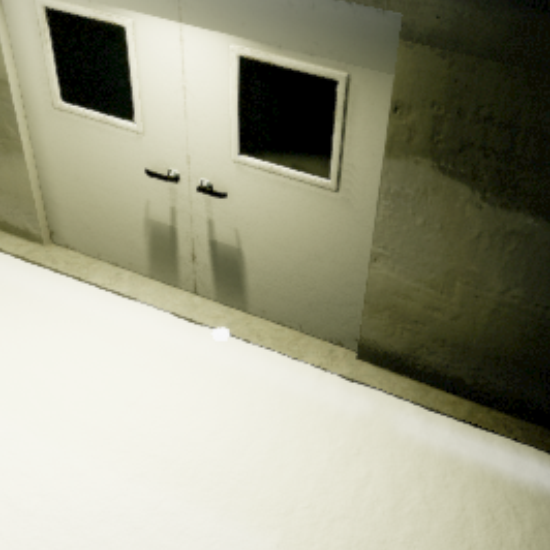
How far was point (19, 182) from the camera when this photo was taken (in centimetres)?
593

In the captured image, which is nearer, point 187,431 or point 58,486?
point 58,486

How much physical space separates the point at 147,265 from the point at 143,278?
0.45 feet

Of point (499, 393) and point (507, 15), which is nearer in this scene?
point (507, 15)

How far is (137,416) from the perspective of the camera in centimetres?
455

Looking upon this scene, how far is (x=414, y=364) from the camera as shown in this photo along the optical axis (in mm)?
4762

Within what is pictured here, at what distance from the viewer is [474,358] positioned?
446 centimetres

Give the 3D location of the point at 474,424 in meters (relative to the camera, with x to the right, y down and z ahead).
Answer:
(1.43, 1.07, 4.48)

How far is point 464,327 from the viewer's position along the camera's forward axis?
4386mm

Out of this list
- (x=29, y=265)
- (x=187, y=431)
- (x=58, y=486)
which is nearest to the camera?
(x=58, y=486)

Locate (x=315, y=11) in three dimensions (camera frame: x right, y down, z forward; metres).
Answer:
(0.26, -1.52, 3.97)

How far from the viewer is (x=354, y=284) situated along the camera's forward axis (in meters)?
4.78

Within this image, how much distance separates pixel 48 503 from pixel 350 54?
315 centimetres

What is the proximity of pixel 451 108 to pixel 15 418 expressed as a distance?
3365mm

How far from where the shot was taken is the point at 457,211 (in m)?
4.01

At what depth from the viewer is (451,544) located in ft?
12.2

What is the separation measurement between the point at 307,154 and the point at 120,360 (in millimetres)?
2028

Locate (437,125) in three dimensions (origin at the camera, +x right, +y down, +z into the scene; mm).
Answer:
(963, -865, 3817)

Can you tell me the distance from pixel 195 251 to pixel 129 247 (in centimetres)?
68

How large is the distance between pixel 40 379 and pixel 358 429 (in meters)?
2.24

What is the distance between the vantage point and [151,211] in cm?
545

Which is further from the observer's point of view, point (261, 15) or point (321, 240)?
point (321, 240)

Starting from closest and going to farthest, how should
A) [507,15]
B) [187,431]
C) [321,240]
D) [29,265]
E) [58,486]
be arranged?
[507,15]
[58,486]
[187,431]
[321,240]
[29,265]
